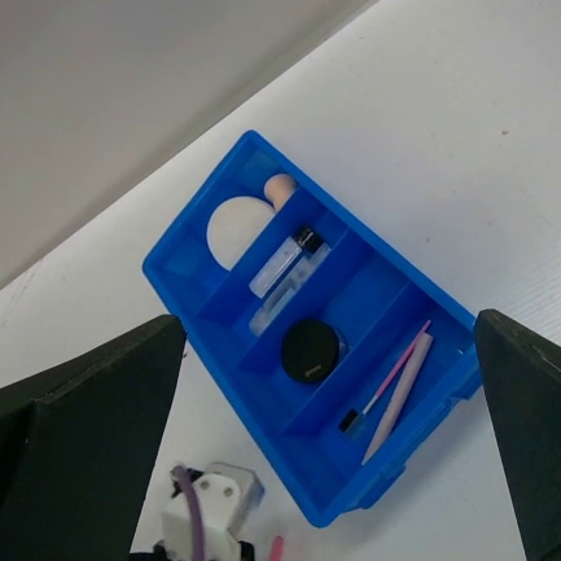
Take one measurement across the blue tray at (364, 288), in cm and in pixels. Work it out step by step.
Real span ~ 19.4 cm
Opposite edges: (234, 410), (380, 238)
Span in the image = sqrt((380 - 234)**2 + (410 - 238)**2) = 226 px
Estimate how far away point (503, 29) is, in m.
0.53
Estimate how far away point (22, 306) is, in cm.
79.3
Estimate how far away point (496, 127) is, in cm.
49.9
